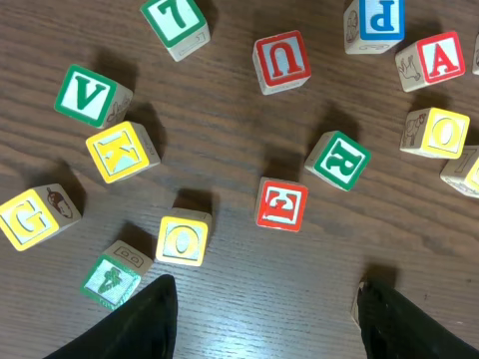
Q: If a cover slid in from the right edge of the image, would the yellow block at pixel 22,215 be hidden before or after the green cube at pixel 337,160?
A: after
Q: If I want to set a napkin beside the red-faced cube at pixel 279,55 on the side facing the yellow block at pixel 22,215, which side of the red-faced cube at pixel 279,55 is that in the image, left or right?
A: left
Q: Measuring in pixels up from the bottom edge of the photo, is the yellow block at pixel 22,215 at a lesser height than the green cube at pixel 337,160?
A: yes
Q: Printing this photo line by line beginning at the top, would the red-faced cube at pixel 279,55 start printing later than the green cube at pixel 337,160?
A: no
